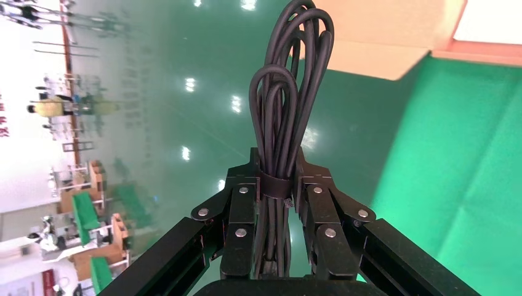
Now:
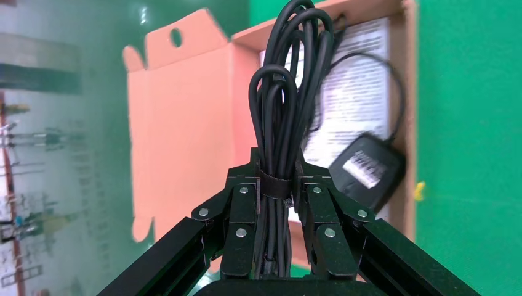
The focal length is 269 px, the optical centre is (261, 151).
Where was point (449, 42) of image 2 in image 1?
out of view
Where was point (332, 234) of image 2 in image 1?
on the gripper
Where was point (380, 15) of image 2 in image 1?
out of view
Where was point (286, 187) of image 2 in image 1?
moved
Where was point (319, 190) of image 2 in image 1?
on the gripper
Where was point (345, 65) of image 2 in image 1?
out of view
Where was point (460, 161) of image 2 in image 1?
out of view
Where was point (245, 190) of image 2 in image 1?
on the gripper
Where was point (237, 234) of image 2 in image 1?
on the gripper
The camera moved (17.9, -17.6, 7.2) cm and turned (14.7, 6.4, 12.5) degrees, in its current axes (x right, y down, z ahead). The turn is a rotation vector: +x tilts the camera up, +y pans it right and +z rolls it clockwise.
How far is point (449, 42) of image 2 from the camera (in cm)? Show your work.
Match in image 1: out of view, so can't triangulate
Depth by eye ≈ 20.0 cm
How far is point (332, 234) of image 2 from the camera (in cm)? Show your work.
Match in image 1: it moves with the camera, so can't triangulate
Depth by eye ≈ 9.4 cm
